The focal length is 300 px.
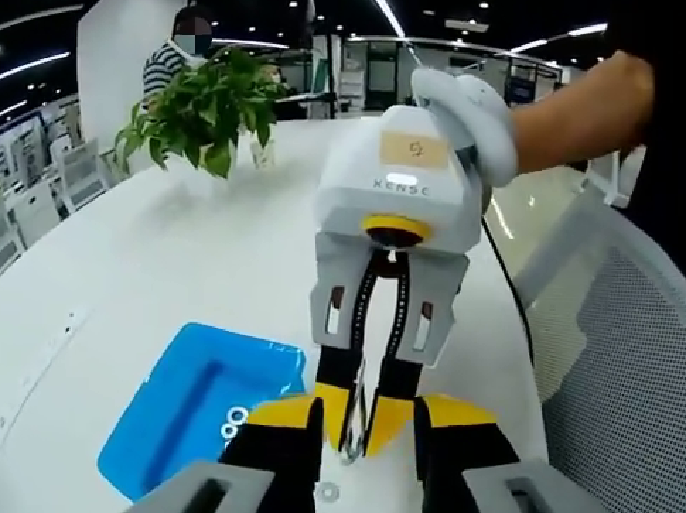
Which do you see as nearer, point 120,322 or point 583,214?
point 583,214

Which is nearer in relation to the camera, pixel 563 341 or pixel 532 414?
pixel 532 414

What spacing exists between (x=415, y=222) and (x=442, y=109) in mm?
50

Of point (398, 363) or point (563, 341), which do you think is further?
point (563, 341)

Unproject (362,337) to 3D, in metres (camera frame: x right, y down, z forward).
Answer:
(0.011, 0.046, 0.166)

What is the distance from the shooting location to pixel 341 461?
0.624 feet

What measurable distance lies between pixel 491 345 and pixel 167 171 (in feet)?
3.567

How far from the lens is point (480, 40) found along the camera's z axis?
4.442 metres

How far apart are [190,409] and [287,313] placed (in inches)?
6.12

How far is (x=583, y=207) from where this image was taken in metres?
0.270

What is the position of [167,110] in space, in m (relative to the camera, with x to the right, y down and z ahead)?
(-0.365, -0.297, 0.484)

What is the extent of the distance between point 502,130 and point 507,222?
260.5 centimetres

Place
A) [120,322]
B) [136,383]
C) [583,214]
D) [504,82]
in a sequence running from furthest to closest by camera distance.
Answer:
[504,82], [120,322], [583,214], [136,383]

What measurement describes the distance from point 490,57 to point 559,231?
6416 mm

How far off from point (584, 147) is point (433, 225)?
0.207 meters

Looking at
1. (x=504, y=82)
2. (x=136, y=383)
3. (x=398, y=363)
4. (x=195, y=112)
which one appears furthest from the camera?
(x=504, y=82)

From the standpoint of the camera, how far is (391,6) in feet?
12.433

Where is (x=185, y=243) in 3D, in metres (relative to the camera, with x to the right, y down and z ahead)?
(-0.276, -0.023, 0.474)

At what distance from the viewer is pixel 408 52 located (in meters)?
4.892

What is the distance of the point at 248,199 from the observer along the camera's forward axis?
24.43 inches

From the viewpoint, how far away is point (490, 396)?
0.227 m

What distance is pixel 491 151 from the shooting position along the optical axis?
9.8 centimetres

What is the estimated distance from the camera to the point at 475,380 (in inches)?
9.58
